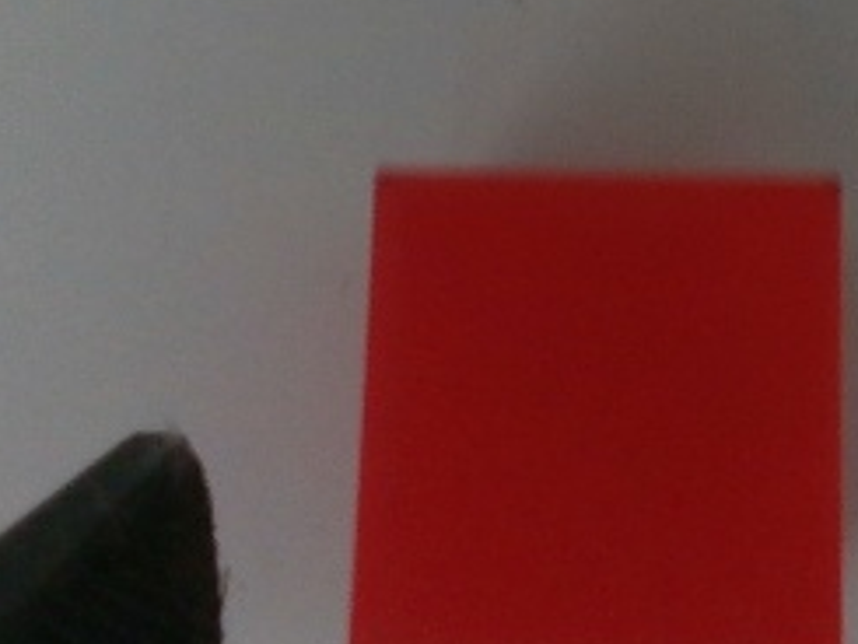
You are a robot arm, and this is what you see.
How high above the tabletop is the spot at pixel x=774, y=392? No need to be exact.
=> Its height is 0.05 metres.
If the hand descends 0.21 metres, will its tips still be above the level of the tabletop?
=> no
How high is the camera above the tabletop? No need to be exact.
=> It's 0.21 metres up.
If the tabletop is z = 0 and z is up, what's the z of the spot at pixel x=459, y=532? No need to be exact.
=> It's 0.05 metres up.
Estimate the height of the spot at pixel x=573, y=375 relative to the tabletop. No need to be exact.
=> It's 0.05 metres up.
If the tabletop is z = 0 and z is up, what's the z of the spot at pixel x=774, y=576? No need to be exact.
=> Its height is 0.05 metres.
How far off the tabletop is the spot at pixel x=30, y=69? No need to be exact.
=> Its height is 0.00 metres.
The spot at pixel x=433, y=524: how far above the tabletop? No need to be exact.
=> It's 0.05 metres up.
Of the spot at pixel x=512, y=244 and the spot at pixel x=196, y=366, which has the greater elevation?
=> It's the spot at pixel x=512, y=244.
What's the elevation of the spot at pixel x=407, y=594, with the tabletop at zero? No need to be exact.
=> It's 0.05 metres up.
